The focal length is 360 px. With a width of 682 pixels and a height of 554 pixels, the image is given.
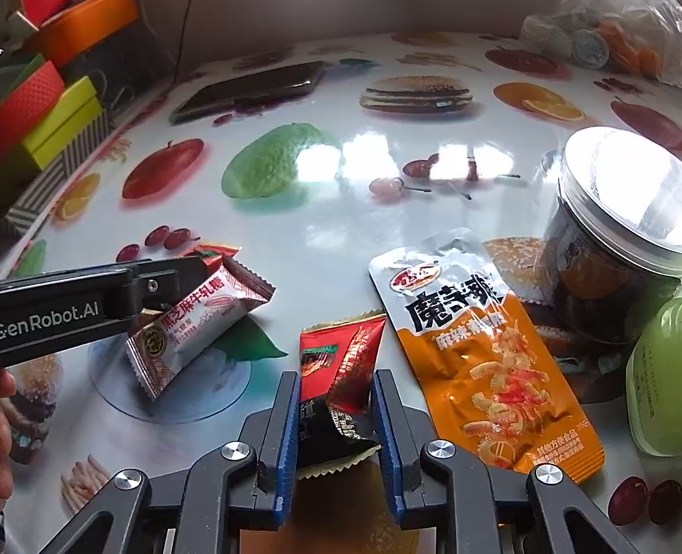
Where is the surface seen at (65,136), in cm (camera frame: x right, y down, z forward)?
(-36.1, -19.0, 34.1)

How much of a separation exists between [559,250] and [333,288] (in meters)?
0.099

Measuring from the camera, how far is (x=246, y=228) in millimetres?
198

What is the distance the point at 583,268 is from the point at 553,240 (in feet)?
0.077

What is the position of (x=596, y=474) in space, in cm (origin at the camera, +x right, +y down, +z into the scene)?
(9.1, 6.9, 8.8)

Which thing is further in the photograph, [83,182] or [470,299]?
[83,182]

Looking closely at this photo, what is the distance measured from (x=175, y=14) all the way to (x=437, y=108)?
19.21 inches

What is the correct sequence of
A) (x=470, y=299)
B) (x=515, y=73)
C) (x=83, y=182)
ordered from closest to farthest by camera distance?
(x=470, y=299) < (x=515, y=73) < (x=83, y=182)

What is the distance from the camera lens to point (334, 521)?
100 mm

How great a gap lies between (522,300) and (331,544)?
0.397ft

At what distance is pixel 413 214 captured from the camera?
0.179m

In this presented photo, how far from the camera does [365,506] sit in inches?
4.03

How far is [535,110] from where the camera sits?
22.8cm

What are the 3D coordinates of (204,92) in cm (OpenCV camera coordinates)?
(-16.0, -22.1, 36.2)

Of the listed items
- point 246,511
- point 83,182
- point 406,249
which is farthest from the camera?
point 83,182

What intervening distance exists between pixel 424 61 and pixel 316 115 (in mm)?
150

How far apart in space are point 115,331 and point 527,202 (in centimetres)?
19.3

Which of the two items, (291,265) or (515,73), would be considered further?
(515,73)

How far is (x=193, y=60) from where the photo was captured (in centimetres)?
47.7

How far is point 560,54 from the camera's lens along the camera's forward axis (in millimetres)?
294

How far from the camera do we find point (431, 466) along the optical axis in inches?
2.77

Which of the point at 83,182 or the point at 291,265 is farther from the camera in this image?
the point at 83,182

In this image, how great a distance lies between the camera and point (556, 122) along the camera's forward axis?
0.214 metres
